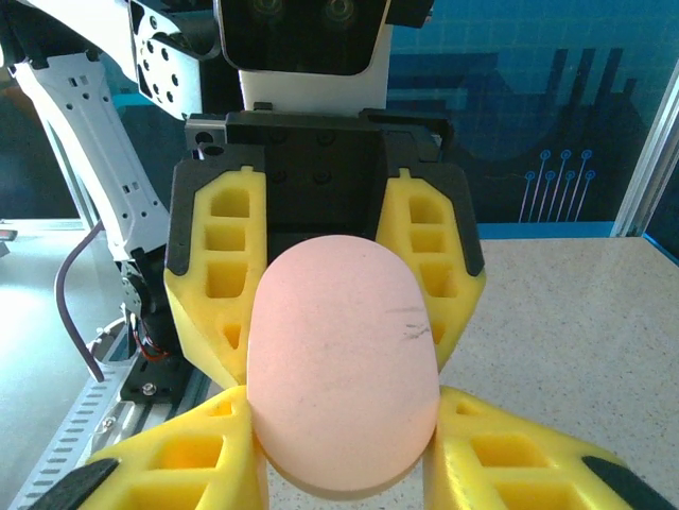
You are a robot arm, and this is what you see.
The surface at [338, 245] to the surface at [264, 493], how far, in centimeters?
About 5.7 cm, straight-line.

The surface at [469, 453] to the surface at [498, 48], how far, in centimeters?
About 72.2 cm, straight-line.

The surface at [464, 197] to the surface at [221, 455], how far, in centimeters?
About 9.7 cm, straight-line.

Which one is closer up, the surface at [86, 114] or the surface at [338, 245]?
The closer one is the surface at [338, 245].

In terms of depth, which comes first from the camera: the surface at [221, 455] or the surface at [464, 197]?
The surface at [221, 455].

